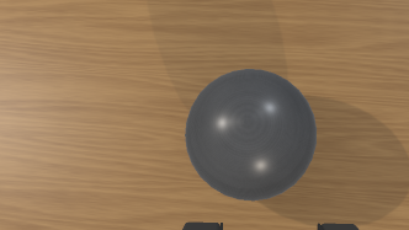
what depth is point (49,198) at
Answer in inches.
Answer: 12.5 in
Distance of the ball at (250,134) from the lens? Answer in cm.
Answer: 24.4 cm
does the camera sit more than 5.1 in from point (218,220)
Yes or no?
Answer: yes
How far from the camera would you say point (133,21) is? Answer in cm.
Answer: 33.5 cm
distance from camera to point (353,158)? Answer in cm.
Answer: 30.1 cm
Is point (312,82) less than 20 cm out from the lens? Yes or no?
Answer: no
